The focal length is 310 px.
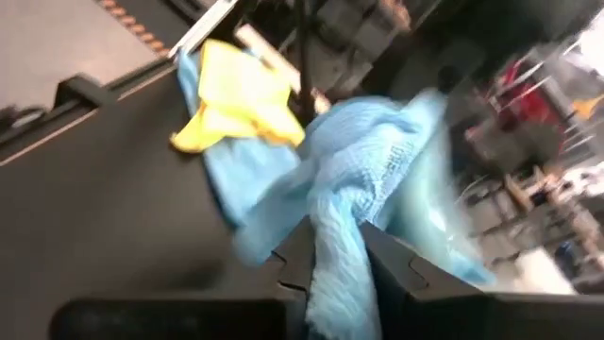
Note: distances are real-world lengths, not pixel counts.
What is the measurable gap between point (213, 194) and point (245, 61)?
0.756 feet

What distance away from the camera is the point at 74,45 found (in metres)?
1.301

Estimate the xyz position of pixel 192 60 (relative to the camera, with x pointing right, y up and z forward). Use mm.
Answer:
(-164, 162, 448)

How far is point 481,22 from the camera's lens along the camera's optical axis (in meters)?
0.175

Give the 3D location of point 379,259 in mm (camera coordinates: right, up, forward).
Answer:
(18, -21, 73)

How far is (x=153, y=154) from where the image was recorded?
0.341 m

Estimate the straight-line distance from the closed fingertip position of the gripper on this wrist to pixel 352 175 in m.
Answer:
0.021

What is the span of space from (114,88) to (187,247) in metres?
0.208

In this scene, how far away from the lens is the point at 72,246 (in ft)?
0.803

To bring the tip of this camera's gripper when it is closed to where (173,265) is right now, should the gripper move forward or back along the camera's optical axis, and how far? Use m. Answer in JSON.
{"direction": "forward", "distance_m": 0.183}

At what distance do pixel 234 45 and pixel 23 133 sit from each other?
388 millimetres

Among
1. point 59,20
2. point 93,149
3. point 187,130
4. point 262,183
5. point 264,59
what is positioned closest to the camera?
point 93,149

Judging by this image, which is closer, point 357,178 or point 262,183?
point 357,178

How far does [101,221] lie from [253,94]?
0.274 m

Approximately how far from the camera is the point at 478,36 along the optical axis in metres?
0.177

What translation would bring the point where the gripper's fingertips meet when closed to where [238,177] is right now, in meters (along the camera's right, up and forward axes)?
(-0.096, 0.012, 0.291)

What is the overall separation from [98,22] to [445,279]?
1.890m

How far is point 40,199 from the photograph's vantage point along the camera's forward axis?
0.246m

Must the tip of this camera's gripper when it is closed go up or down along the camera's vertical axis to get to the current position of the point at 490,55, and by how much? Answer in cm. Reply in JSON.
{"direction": "up", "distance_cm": 8.7}

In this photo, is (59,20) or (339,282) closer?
(339,282)

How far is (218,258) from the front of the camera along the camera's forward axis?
0.329 metres

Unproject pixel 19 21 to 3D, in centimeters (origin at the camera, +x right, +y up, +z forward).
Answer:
(-111.2, 58.8, 119.3)

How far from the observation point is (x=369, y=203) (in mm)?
98

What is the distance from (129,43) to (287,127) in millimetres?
1446

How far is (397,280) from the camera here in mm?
63

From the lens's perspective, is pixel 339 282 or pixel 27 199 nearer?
pixel 339 282

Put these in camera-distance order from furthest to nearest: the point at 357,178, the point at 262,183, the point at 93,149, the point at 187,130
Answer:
the point at 262,183 → the point at 187,130 → the point at 93,149 → the point at 357,178
